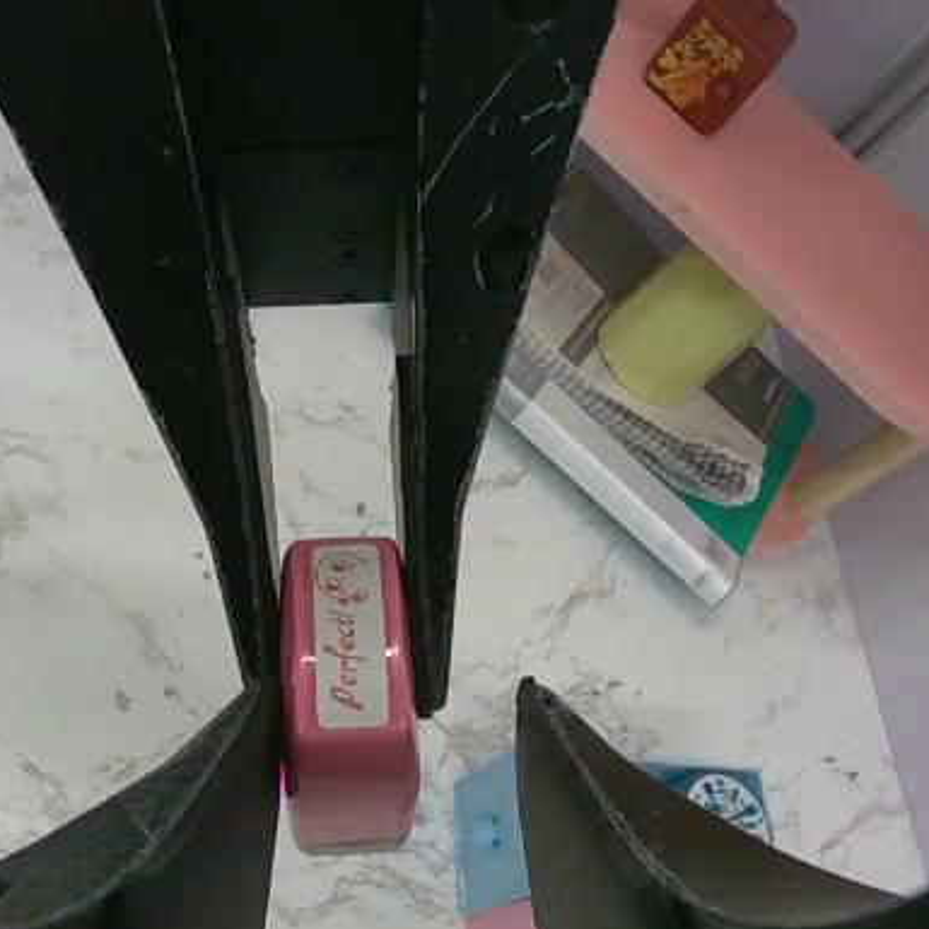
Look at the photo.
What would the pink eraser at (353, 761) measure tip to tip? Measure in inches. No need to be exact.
2 in
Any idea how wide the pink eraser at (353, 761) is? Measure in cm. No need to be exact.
2 cm
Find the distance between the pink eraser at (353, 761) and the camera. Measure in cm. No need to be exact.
13 cm
